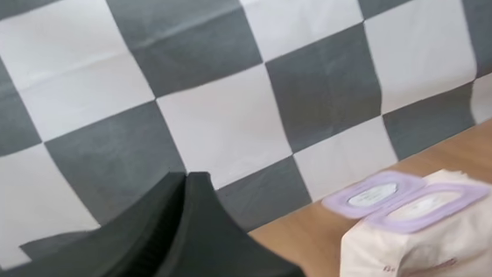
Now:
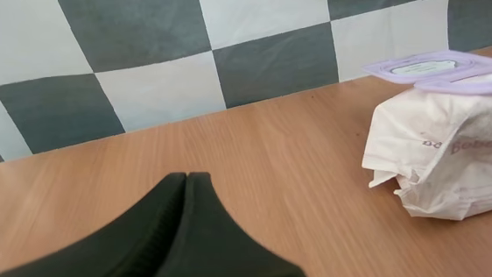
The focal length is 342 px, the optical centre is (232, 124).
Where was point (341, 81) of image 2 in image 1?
[314, 201]
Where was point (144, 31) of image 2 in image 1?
[139, 194]
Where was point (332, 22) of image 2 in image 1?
[294, 154]
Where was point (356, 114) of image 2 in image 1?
[331, 234]
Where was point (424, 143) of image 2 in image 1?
[384, 269]
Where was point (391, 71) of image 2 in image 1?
[348, 202]
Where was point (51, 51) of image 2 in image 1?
[60, 224]
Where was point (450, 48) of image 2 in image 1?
[397, 155]
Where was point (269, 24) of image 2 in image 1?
[243, 167]
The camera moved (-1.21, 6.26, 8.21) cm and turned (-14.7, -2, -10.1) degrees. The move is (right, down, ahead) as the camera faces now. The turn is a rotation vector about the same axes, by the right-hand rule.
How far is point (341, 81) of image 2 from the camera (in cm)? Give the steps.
Same point in image 1: (314, 201)
Lens distortion: small
Corrected for the turn = (314, 201) rotated by (14.7, 2, 10.1) degrees = (317, 127)
Shift in y = 127 − 81 = 46 px
Pixels from centre = 127 − 124 = 3 px
Depth = (focal length × move down − pixels from centre × move ahead) / shift = (342 × 6.26 − 3 × 8.21) / 46 = (2140.92 − 24.63) / 46 = 2116.29 / 46 = 46.0 cm
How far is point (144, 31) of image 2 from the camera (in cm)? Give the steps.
Same point in image 1: (139, 194)
Lens distortion: small
Corrected for the turn = (139, 194) rotated by (14.7, 2, 10.1) degrees = (150, 90)
Shift in y = 90 − 31 = 59 px
Pixels from centre = 90 − 124 = -34 px
Depth = (focal length × move down − pixels from centre × move ahead) / shift = (342 × 6.26 − (-34) × 8.21) / 59 = (2140.92 − (-279.14)) / 59 = 2420.06 / 59 = 41.0 cm
